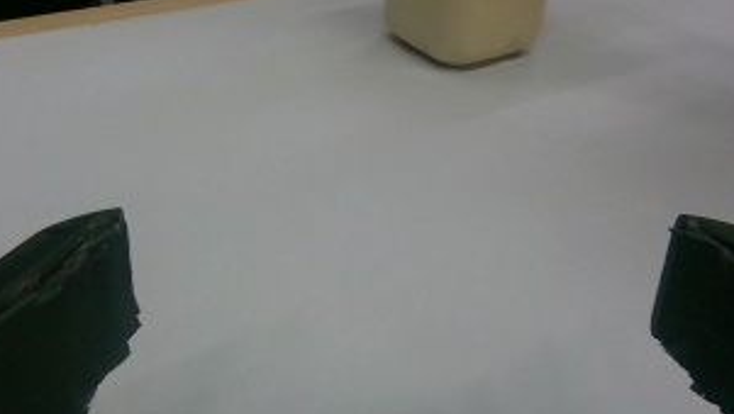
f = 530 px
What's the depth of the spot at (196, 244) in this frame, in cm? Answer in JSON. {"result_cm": 19.8}
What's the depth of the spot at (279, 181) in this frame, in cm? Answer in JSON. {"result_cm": 23.1}
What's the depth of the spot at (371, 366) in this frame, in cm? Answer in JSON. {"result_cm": 16.1}
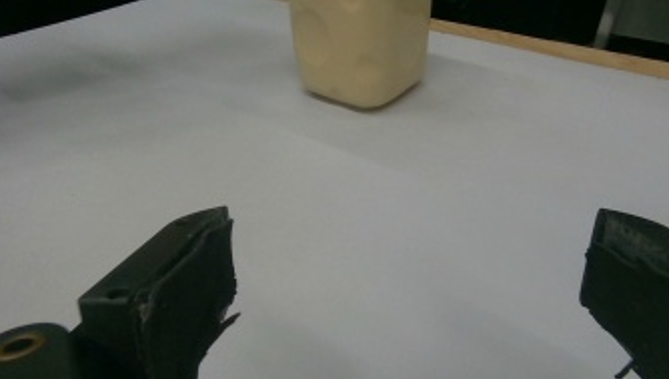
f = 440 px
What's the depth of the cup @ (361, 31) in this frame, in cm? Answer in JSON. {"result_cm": 28.1}
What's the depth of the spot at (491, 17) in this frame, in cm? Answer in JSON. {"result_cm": 183.7}
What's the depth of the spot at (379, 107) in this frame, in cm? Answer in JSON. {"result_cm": 32.9}
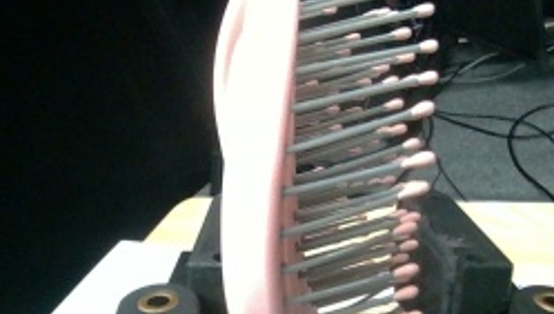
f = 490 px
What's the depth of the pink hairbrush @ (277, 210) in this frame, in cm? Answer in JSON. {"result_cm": 7.1}
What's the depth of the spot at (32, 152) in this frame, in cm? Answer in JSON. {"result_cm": 112.4}
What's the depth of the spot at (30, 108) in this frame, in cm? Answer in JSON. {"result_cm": 112.1}
